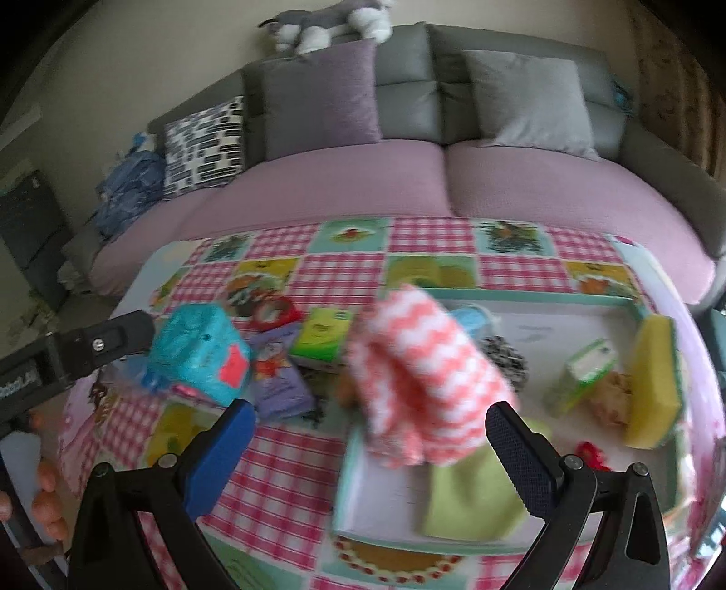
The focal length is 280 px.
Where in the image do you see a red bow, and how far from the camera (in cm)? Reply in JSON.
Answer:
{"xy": [590, 454], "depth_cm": 14.3}

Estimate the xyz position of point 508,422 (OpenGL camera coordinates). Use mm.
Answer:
(50, -36, -86)

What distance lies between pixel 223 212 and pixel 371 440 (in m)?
0.676

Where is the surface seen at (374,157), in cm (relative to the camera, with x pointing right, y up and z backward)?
(1.7, 43.4, -65.2)

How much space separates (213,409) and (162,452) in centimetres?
9.3

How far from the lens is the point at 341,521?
159 mm

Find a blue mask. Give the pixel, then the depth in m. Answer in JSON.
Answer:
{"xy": [472, 318], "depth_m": 0.231}

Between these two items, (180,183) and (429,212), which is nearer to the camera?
(429,212)

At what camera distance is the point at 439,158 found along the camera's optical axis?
70.0 centimetres

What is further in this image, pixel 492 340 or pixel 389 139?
pixel 389 139

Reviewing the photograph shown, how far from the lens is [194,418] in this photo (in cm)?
25.6

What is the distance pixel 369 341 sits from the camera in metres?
0.167

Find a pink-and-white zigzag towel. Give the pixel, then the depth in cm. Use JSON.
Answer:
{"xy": [422, 377], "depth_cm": 14.5}

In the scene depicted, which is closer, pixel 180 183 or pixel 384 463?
pixel 384 463

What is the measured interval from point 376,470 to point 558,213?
19.70 inches

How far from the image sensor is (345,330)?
271 mm

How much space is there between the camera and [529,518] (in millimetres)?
145

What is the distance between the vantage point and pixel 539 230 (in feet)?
1.155

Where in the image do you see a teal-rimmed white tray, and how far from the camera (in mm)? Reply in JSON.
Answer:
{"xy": [536, 297], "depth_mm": 248}

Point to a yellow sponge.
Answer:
(654, 377)

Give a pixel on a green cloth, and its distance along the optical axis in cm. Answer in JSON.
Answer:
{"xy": [472, 499], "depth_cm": 16.4}

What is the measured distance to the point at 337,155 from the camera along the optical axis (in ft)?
2.295

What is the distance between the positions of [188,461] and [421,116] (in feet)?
3.364
